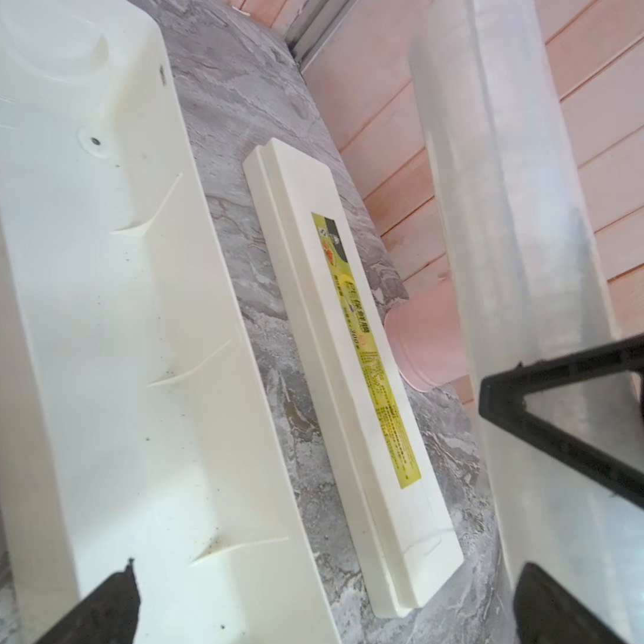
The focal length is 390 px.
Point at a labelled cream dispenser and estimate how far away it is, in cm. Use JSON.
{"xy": [357, 365], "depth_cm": 28.5}
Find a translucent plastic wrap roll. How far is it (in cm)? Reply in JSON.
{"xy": [520, 244], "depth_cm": 16.6}
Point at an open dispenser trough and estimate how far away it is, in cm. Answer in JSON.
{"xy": [88, 275], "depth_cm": 19.9}
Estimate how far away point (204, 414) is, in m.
0.203
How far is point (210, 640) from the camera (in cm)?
18.1
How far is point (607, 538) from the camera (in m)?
0.139
